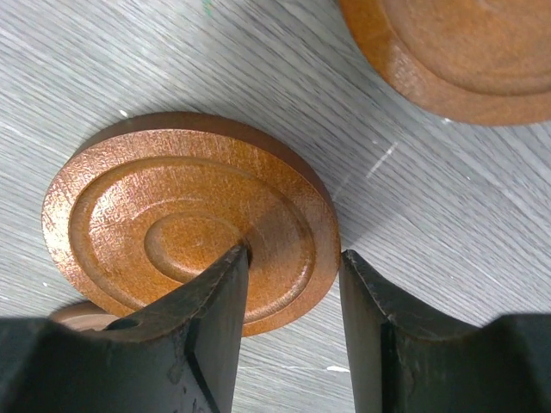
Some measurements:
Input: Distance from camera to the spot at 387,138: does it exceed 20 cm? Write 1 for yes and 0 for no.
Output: 0
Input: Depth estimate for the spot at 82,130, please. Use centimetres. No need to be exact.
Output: 12 cm
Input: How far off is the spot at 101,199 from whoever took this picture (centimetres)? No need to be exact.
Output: 13 cm
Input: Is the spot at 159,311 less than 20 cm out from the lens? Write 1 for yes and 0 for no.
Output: 1
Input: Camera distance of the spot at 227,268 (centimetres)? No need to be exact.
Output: 12 cm
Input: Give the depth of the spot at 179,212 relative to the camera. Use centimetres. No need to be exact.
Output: 13 cm
